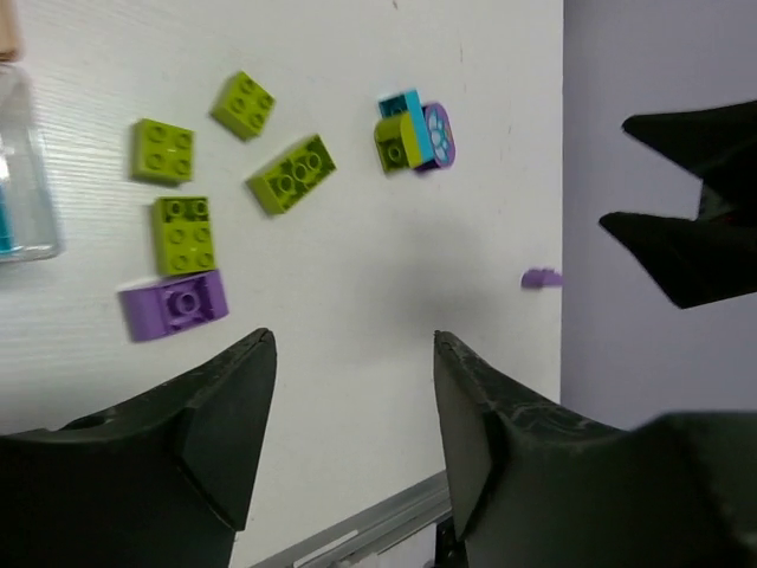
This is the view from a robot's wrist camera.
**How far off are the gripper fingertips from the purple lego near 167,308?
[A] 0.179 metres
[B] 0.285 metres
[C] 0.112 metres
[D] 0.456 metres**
A

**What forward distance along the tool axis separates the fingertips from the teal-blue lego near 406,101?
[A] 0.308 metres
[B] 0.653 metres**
A

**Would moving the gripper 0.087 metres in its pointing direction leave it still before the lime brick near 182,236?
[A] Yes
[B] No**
A

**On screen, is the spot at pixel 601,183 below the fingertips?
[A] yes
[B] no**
B

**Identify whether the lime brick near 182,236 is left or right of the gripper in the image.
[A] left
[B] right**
A

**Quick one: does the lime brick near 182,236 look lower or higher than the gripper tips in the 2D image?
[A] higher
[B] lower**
A

